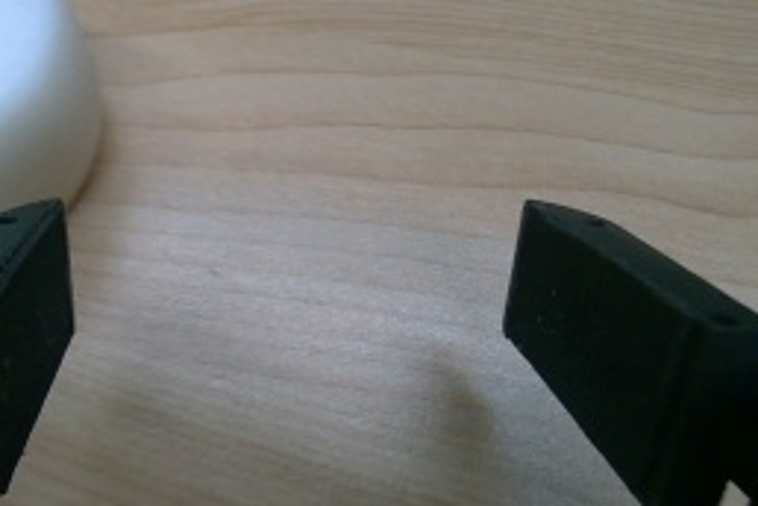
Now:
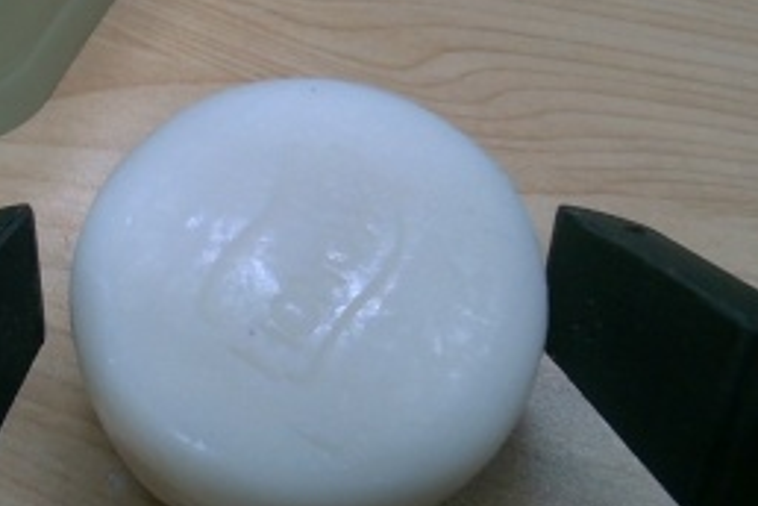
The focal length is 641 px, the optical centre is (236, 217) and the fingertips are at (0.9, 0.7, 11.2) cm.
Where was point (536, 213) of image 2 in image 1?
[168, 45]
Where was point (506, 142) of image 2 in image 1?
out of view
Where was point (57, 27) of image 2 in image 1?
out of view
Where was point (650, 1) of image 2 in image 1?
out of view
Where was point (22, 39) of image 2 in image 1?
out of view
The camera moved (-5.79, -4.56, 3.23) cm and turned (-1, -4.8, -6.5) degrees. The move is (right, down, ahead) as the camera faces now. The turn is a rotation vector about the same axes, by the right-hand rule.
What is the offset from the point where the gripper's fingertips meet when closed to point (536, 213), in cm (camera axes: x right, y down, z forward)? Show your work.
Same point in image 1: (168, 45)
Lens distortion: small
With the camera's turn undone = (168, 45) rotated by (1, 4.8, 6.5) degrees = (242, 30)
Shift in x = 242 - 536 = -294 px
Pixels from centre = 242 - 236 = 6 px
Depth = (focal length * move right - pixels from centre * move ahead) / shift = (641 * (-5.79) - 6 * 3.23) / (-294) = (-3711.39 - 19.38) / (-294) = -3730.77 / (-294) = 12.7 cm
Right of the camera = (x - centre x) * depth / focal length = (536 - 236) * 12.7 / 641 = 5.9 cm
Down from the camera = (y - centre y) * depth / focal length = (213 - 217) * 12.7 / 641 = -0.1 cm
From the fingertips = (right, down, depth) - fingertips = (5.9, -0.1, 12.7) - (0.9, 0.7, 11.2) = (5.0, -0.8, 1.5) cm
Between the fingers? no
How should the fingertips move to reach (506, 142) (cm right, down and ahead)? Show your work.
Same point in image 1: out of view, so can't triangulate
Depth by eye ~ 13.5 cm
Right of the camera = (x - centre x) * depth / focal length = (506 - 236) * 13.5 / 641 = 5.7 cm
Down from the camera = (y - centre y) * depth / focal length = (142 - 217) * 13.5 / 641 = -1.6 cm
From the fingertips = (right, down, depth) - fingertips = (5.7, -1.6, 13.5) - (0.9, 0.7, 11.2) = (4.8, -2.3, 2.3) cm
Between the fingers? no
